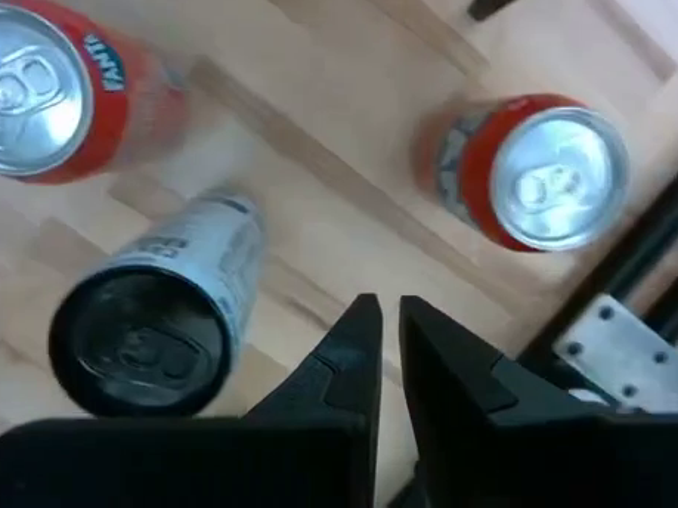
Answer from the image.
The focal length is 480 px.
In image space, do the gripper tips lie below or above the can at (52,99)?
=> below
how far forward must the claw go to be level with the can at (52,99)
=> approximately 6.8 centimeters
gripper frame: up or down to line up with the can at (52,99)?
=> up
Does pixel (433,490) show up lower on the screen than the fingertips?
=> yes
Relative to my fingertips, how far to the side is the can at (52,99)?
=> left by 11.1 centimeters
